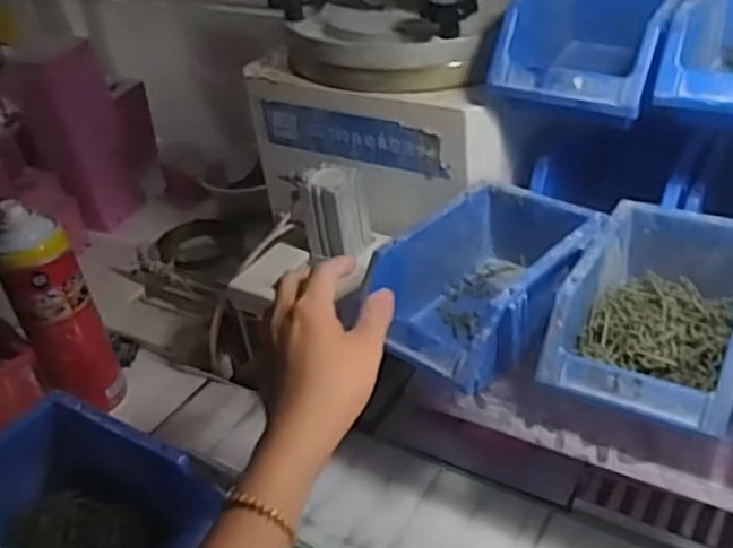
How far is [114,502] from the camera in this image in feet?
1.74

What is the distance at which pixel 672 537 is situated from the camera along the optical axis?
1.791 feet

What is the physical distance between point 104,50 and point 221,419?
0.91 metres

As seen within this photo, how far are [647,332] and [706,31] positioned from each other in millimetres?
253

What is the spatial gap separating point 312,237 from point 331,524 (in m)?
0.25

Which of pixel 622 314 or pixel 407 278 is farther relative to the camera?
pixel 407 278

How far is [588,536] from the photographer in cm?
55.2

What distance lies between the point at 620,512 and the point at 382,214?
0.33 meters

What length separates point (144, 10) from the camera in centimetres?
126.7

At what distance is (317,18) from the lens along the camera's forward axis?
720 millimetres

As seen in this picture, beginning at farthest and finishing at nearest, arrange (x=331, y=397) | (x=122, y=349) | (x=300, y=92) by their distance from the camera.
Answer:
(x=122, y=349)
(x=300, y=92)
(x=331, y=397)

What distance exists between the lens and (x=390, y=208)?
71.0 cm

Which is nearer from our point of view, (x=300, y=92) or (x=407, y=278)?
(x=407, y=278)

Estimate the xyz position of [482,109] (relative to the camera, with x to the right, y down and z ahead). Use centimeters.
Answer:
(9.6, -13.6, 62.5)

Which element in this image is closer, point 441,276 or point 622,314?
point 622,314

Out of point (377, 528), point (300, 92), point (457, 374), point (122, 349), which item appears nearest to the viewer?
point (457, 374)

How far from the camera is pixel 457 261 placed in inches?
25.37

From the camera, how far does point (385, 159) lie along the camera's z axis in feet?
2.28

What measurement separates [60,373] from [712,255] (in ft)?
1.84

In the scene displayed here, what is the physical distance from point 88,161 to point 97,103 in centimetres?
7.3

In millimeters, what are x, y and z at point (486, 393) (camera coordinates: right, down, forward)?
(87, 87, 545)

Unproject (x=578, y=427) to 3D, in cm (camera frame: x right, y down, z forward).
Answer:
(14.2, 10.3, 50.2)

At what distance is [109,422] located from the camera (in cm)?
55.1
